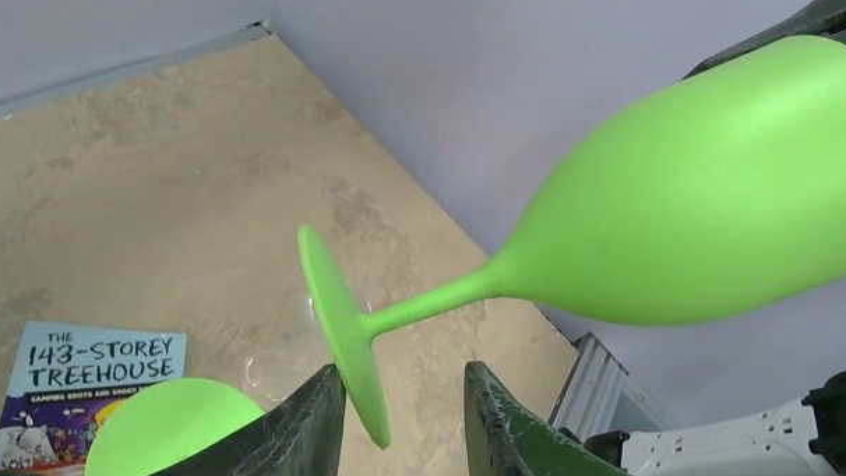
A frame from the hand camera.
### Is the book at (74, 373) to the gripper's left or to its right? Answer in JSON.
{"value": "left"}

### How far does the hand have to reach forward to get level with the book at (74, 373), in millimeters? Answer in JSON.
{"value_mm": 176}

